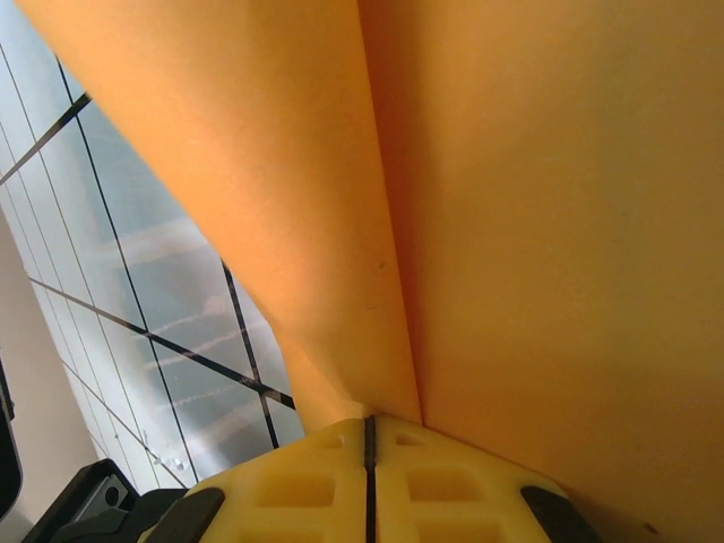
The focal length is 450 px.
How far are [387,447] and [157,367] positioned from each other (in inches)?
6.72

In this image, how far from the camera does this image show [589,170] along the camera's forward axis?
1.93 inches

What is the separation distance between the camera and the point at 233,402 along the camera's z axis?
0.505 ft

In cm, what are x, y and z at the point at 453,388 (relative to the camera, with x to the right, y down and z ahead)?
(1.5, 1.9, 7.5)

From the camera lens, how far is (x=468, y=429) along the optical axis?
76mm

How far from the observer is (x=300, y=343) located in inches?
3.46

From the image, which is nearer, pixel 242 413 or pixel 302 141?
pixel 302 141

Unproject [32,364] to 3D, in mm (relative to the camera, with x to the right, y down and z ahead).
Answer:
(-438, 118, 588)

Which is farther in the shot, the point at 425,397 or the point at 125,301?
the point at 125,301

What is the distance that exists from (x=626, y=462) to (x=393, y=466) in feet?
0.11

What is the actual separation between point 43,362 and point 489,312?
702mm

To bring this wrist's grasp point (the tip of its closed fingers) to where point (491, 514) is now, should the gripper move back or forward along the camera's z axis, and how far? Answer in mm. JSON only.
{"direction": "back", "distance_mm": 36}

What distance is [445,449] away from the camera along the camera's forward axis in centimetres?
7.4

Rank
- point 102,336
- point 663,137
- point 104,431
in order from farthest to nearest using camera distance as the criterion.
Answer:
1. point 104,431
2. point 102,336
3. point 663,137

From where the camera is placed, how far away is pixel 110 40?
0.07 metres

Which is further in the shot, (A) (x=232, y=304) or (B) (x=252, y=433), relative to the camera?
(B) (x=252, y=433)

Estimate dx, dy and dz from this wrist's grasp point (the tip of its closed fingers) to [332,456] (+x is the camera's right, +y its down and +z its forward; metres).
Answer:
(-0.007, -0.005, -0.020)

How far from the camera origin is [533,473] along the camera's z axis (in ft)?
0.21

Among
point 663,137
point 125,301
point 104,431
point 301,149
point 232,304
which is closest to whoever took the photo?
point 663,137

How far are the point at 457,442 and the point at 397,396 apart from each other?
1.3 centimetres

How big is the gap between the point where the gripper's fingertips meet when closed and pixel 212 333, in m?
0.08

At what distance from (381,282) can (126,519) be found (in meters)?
0.10

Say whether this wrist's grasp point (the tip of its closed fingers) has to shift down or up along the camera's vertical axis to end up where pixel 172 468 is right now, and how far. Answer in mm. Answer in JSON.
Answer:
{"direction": "down", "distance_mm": 79}

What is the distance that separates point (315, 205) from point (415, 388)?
3.8 centimetres

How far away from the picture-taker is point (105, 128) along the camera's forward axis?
160 mm

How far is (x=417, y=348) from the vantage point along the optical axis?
0.257ft

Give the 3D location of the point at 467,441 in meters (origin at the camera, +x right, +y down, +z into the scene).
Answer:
(0.018, 0.029, 0.077)
